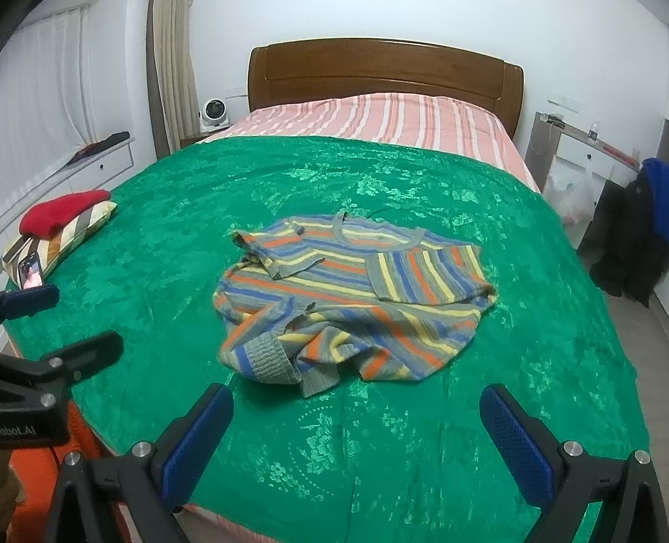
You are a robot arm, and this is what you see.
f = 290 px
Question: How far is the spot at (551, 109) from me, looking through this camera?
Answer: 125.6cm.

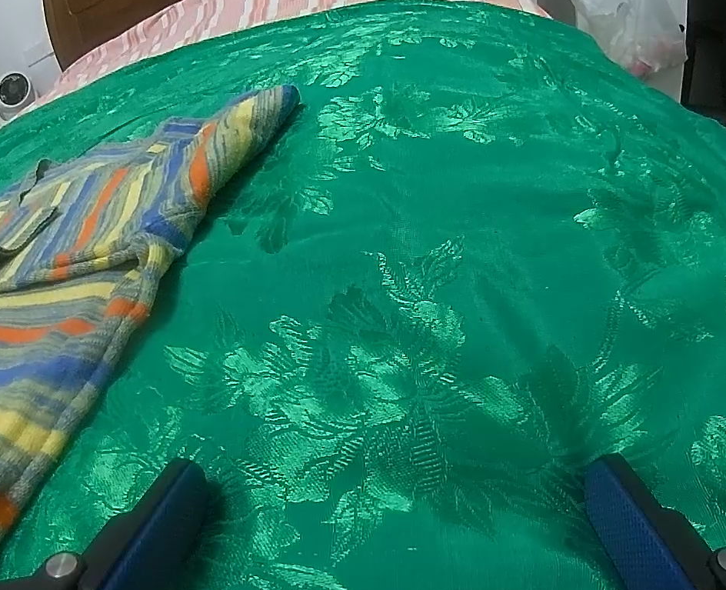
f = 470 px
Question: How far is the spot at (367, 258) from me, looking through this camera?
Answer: 15.4cm.

